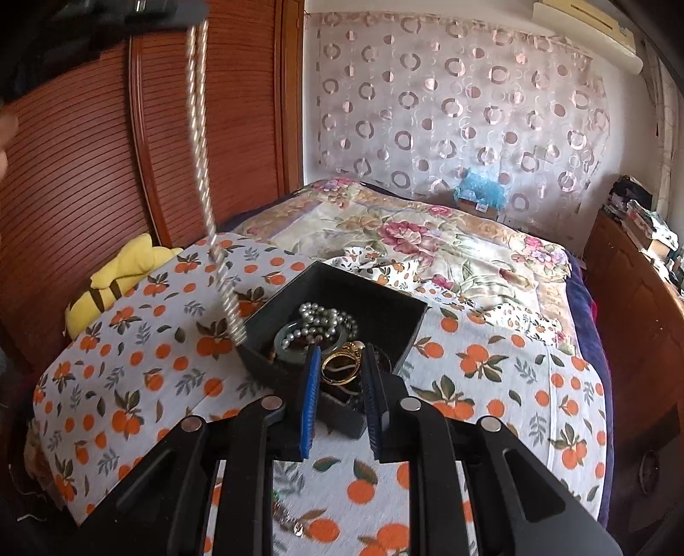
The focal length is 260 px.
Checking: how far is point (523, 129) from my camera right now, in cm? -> Around 121.5 cm
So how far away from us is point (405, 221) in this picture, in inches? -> Around 44.7 in
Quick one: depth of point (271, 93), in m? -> Around 0.944 m
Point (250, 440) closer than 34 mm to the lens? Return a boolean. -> False
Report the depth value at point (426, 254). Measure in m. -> Around 0.921 m
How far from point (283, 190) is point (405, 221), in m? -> Around 0.661 m
